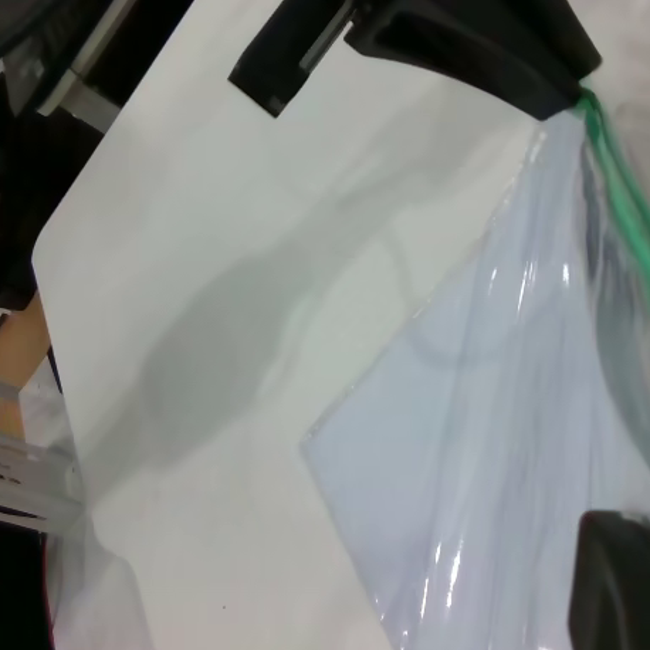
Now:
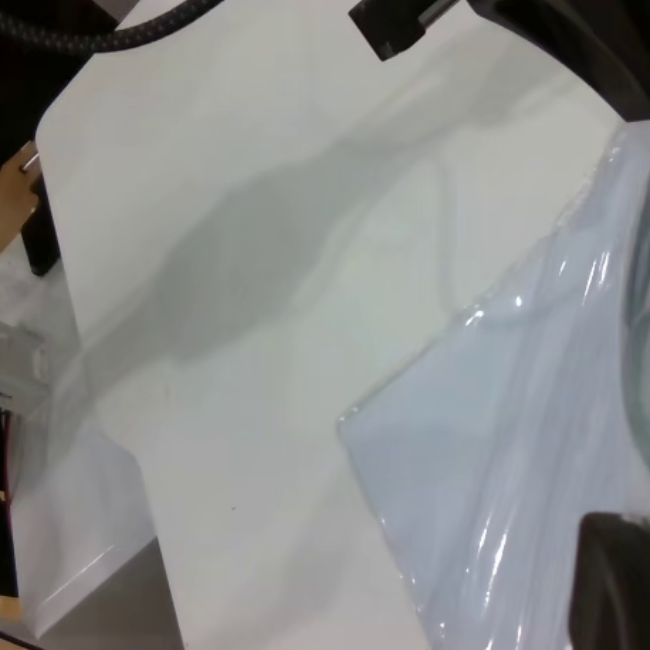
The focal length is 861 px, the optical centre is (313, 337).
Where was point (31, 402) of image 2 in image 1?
[66, 521]
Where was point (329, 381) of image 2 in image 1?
[305, 457]
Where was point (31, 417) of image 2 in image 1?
[68, 537]
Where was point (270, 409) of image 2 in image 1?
[251, 495]
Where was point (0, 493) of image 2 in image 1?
[42, 618]
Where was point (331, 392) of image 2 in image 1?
[307, 469]
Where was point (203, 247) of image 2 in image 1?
[182, 340]
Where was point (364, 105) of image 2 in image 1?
[317, 179]
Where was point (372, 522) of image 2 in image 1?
[356, 603]
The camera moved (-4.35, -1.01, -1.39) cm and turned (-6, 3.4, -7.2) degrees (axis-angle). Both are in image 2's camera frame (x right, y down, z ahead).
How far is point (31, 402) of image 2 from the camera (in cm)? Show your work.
Same point in image 1: (66, 521)
Lens distortion: small
Without the rotation = (66, 521) rotated by (6, -3.4, 7.2) degrees = (-2, 396)
Parallax in x = -2 − 31 = -33 px
Pixels from centre = -2 − 313 = -315 px
Depth = (focal length × move right − pixels from centre × move ahead) / parallax = (861 × (-4.35) − (-315) × (-1.39)) / (-33) = (-3745.35 − 437.85) / (-33) = -4183.2 / (-33) = 126.8 cm
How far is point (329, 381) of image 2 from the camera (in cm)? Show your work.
Same point in image 1: (305, 457)
Lens distortion: small
Without the rotation = (305, 457) rotated by (6, -3.4, 7.2) degrees = (245, 361)
Parallax in x = 245 − 329 = -84 px
Pixels from centre = 245 − 313 = -68 px
Depth = (focal length × move right − pixels from centre × move ahead) / parallax = (861 × (-4.35) − (-68) × (-1.39)) / (-84) = (-3745.35 − 94.52) / (-84) = -3839.87 / (-84) = 45.7 cm
